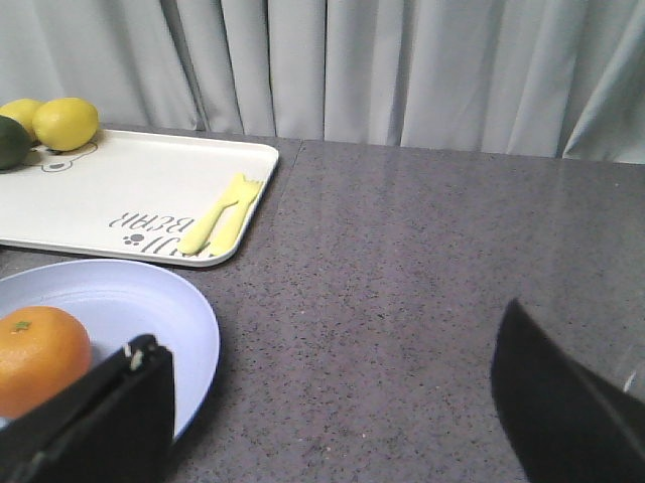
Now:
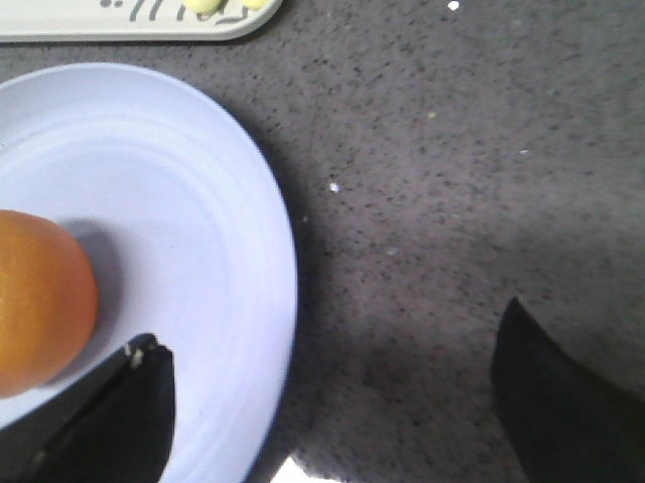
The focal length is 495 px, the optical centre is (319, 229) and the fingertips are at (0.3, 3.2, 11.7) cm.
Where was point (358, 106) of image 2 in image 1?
[264, 304]
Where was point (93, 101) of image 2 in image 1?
[112, 280]
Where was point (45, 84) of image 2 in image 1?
[84, 268]
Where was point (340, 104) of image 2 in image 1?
[254, 303]
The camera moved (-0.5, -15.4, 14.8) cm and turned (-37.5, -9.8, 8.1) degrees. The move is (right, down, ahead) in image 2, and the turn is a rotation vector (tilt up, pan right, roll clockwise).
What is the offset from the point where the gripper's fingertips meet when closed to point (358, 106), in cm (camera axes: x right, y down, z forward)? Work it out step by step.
Match in image 1: (264, 304)
Lens distortion: small
Without the rotation = (264, 304) rotated by (37.5, 9.8, -8.1) degrees = (337, -42)
Shift in y = -42 − 106 = -148 px
Pixels from centre = -42 − 229 = -271 px
Depth = (focal length × move down − pixels from centre × move ahead) / shift = (495 × (-15.4) − (-271) × 14.8) / (-148) = (-7623 − (-4010.8)) / (-148) = -3612.2 / (-148) = 24.4 cm
Right of the camera = (x − centre x) × depth / focal length = (358 − 319) × 24.4 / 495 = 1.9 cm
Down from the camera = (y − centre y) × depth / focal length = (106 − 229) × 24.4 / 495 = -6.1 cm
From the fingertips = (right, down, depth) − fingertips = (1.9, -6.1, 24.4) − (0.3, 3.2, 11.7) = (1.6, -9.3, 12.7) cm
Between the fingers? no
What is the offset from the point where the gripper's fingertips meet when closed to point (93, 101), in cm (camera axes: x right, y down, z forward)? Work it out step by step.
Match in image 1: (112, 280)
Lens distortion: small
Without the rotation = (112, 280) rotated by (37.5, 9.8, -8.1) degrees = (171, -40)
Shift in y = -40 − 101 = -141 px
Pixels from centre = -40 − 229 = -269 px
Depth = (focal length × move down − pixels from centre × move ahead) / shift = (495 × (-15.4) − (-269) × 14.8) / (-141) = (-7623 − (-3981.2)) / (-141) = -3641.8 / (-141) = 25.8 cm
Right of the camera = (x − centre x) × depth / focal length = (93 − 319) × 25.8 / 495 = -11.8 cm
Down from the camera = (y − centre y) × depth / focal length = (101 − 229) × 25.8 / 495 = -6.7 cm
From the fingertips = (right, down, depth) − fingertips = (-11.8, -6.7, 25.8) − (0.3, 3.2, 11.7) = (-12.1, -9.9, 14.1) cm
Between the fingers? no
